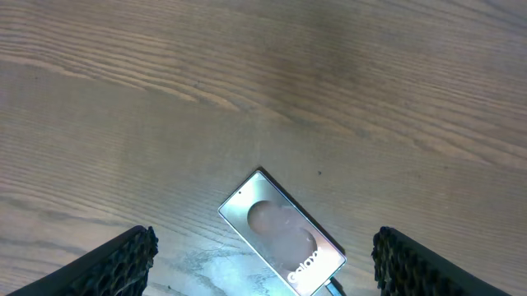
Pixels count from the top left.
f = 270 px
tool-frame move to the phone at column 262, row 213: 0.004 meters left, then 0.158 meters down, then 0.206 meters forward
